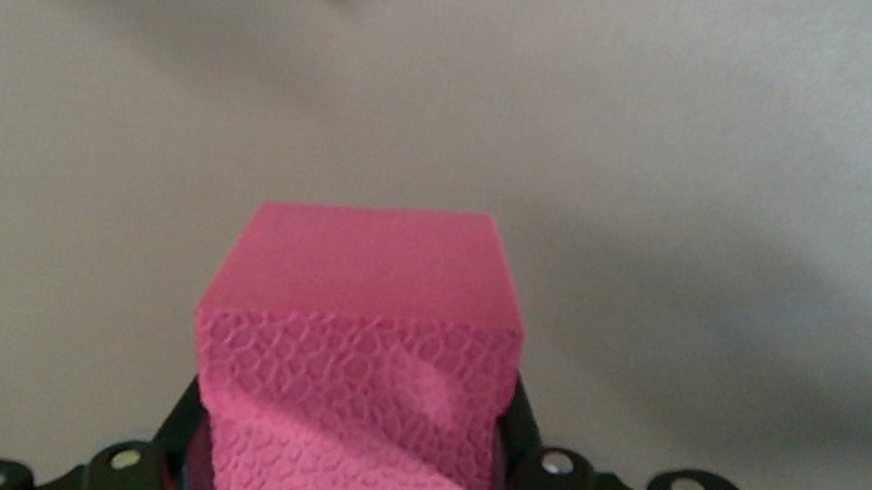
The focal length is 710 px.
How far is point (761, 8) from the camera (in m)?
0.321
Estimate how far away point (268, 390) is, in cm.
12.7
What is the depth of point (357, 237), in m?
0.158
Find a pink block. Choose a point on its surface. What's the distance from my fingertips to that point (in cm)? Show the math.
Where the fingertips would meet: at (360, 418), depth: about 16.4 cm
Pink block: at (359, 330), depth: about 12.3 cm
Forward = object depth - fingertip depth = 12.3 - 16.4 = -4.1 cm
Right of the fingertips: about 0.3 cm
Down from the fingertips: about -3.1 cm
Distance = sqrt(forward^2 + right^2 + down^2) = sqrt((-4.1)^2 + 0.3^2 + (-3.1)^2) = 5.1 cm
